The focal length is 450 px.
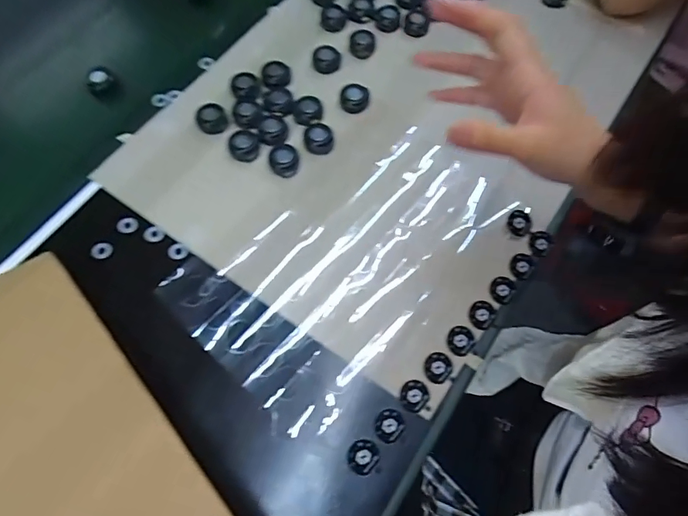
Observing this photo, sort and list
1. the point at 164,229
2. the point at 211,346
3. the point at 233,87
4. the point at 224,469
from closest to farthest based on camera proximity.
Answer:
the point at 224,469 → the point at 211,346 → the point at 164,229 → the point at 233,87

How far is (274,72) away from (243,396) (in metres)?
0.311

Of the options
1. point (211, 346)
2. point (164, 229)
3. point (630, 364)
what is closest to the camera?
point (630, 364)

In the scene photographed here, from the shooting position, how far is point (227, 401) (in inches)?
13.71

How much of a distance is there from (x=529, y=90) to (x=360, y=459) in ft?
0.896

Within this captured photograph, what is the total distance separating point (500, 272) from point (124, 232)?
0.329 meters

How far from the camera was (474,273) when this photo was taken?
1.245 feet

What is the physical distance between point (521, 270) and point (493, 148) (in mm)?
161

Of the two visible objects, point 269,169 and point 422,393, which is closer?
point 422,393

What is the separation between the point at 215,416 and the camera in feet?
1.130

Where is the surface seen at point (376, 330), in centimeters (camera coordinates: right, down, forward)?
(2.7, 6.0, 36.5)

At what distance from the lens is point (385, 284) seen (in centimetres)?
37.6

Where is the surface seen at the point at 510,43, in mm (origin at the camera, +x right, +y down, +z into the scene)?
(92, -118, 240)

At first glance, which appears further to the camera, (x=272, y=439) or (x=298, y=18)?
(x=298, y=18)

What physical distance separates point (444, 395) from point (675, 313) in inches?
6.76

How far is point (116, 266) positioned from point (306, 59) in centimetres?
26.8

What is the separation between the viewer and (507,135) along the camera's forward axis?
246 mm

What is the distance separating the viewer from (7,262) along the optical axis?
398mm

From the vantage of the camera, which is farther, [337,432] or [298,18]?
[298,18]

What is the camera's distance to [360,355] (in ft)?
1.178

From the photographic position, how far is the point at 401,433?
0.338m

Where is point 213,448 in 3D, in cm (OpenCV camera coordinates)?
(-9.4, 13.8, 33.5)

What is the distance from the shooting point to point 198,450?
332mm
